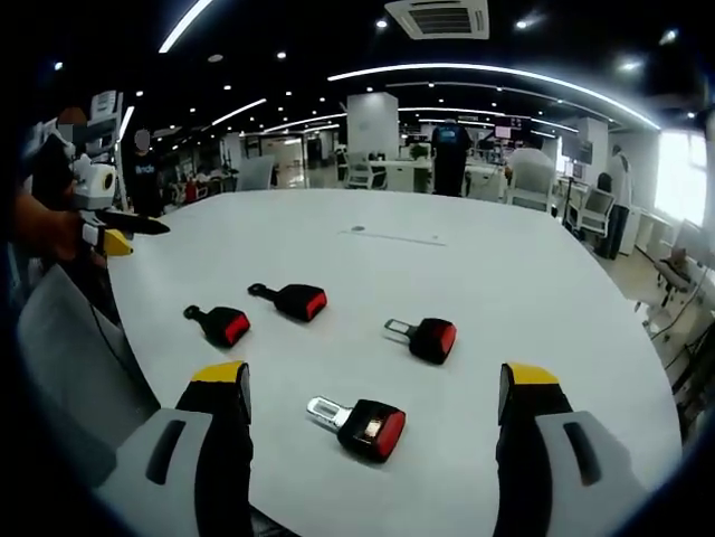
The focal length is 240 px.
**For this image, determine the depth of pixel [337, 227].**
0.71m.

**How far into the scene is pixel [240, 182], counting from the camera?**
1.74m.

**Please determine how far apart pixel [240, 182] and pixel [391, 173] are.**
1.94m.

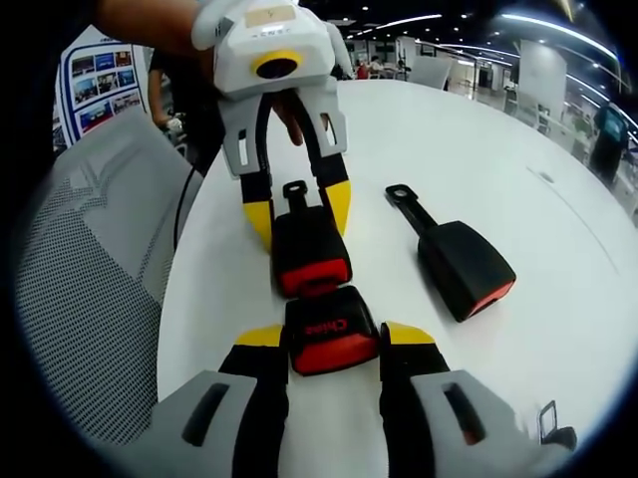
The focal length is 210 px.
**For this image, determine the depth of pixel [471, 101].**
0.75m.

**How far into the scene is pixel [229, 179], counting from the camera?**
0.29m.

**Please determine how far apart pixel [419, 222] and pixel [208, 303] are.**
0.20m.

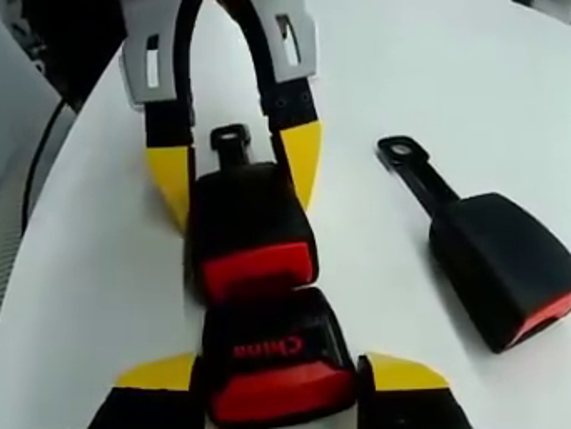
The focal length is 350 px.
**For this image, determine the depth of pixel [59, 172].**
0.25m.

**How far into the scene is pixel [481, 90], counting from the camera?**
0.32m.

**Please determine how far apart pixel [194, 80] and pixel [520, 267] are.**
0.35m.

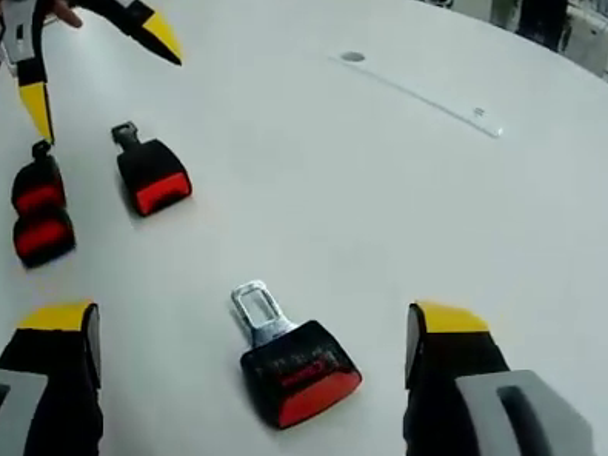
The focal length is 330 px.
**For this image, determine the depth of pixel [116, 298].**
0.19m.

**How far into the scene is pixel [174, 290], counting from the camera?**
0.20m.

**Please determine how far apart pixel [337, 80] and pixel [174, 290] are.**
0.34m.

